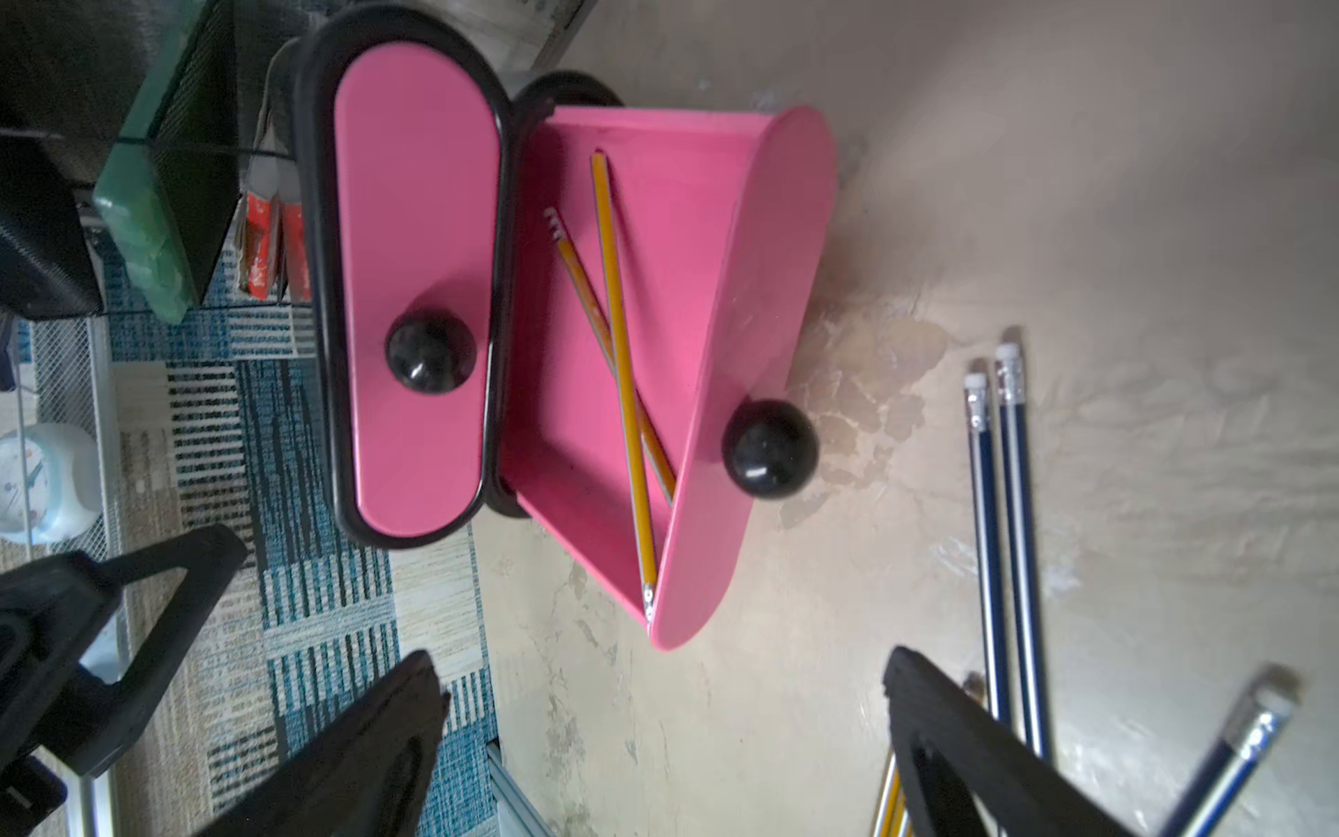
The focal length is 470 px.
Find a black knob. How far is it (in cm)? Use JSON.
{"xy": [769, 446], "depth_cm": 15.0}
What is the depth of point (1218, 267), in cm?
12.8
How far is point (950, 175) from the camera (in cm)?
17.5
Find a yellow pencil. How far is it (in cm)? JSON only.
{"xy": [597, 158], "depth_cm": 21.0}
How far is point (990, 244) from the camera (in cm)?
16.8
